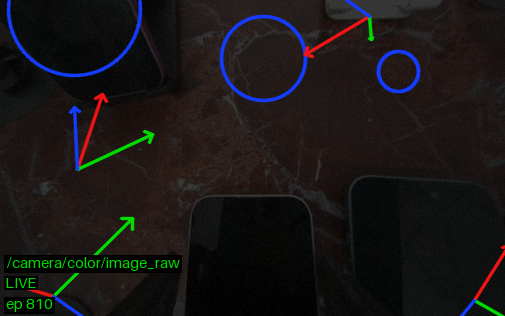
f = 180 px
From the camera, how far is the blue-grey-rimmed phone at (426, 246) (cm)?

9.2 cm

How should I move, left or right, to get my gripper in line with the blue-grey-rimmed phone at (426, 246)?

right

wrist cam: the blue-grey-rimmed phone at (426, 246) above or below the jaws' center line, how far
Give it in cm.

up: 0.9 cm

